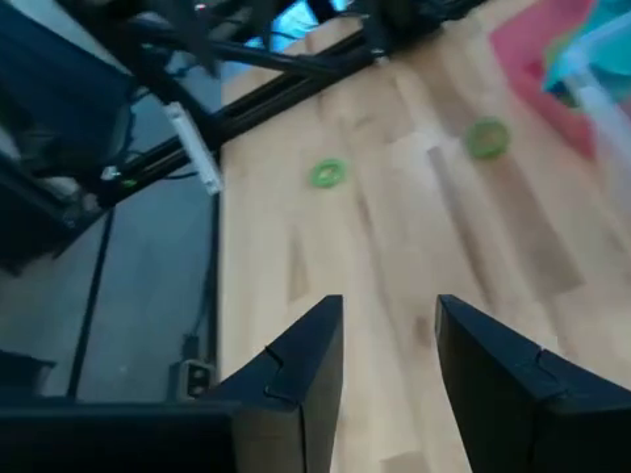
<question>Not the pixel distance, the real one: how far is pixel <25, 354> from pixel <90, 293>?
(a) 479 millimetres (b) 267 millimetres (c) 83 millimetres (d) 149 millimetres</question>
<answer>a</answer>
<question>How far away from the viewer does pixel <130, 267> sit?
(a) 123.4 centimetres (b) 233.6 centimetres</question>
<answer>b</answer>
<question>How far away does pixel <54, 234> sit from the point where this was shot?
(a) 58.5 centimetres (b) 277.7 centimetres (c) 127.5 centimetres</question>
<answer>b</answer>
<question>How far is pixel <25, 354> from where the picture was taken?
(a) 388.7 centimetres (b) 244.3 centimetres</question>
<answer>b</answer>
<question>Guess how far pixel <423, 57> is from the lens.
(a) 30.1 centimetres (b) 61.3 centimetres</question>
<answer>b</answer>
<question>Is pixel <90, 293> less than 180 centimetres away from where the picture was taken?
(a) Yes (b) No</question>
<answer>b</answer>
